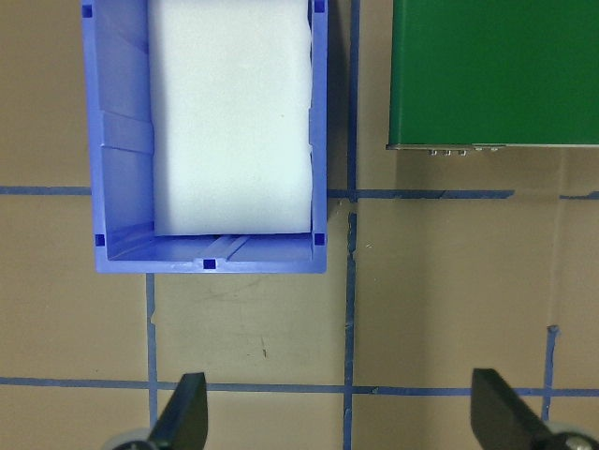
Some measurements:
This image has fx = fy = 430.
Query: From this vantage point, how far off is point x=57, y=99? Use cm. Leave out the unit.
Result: 50.0
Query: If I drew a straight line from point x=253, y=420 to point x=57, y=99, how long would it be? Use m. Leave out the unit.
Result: 0.448
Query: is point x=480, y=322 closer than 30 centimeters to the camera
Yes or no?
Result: no
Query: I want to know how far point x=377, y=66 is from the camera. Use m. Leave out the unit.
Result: 0.481
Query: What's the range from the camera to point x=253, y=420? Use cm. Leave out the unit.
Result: 53.7
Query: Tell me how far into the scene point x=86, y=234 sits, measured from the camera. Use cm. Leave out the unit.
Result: 51.8
